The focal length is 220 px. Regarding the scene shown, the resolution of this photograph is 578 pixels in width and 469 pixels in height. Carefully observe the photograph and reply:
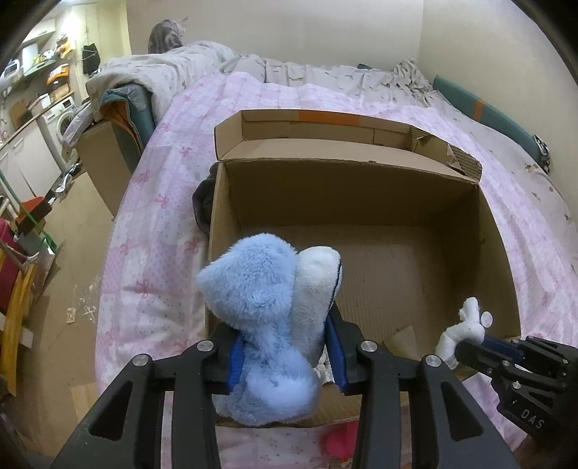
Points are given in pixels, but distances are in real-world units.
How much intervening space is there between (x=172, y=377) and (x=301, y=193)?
0.579 ft

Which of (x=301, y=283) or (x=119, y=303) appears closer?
(x=301, y=283)

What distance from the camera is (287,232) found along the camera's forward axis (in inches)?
9.87

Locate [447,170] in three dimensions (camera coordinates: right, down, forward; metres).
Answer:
(0.183, -0.085, 0.193)

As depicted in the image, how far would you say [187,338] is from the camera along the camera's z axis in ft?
0.662

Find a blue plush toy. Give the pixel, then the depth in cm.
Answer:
(252, 288), 8.6 cm

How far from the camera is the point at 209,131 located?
1.289 feet

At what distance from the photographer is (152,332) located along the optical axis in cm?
19.5

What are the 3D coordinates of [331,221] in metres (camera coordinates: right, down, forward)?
(0.052, -0.027, 0.250)

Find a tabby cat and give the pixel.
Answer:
(166,34)

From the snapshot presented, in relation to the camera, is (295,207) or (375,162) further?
(295,207)

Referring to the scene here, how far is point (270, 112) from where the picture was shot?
28.7 cm

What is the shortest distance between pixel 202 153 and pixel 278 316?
14.46 inches

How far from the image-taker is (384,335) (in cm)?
20.3

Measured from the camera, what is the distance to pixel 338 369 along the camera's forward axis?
7.4cm

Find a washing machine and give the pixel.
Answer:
(65, 120)

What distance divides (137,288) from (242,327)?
207 mm

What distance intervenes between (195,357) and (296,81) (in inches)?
36.90

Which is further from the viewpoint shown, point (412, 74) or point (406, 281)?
point (412, 74)

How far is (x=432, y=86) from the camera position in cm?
93.6
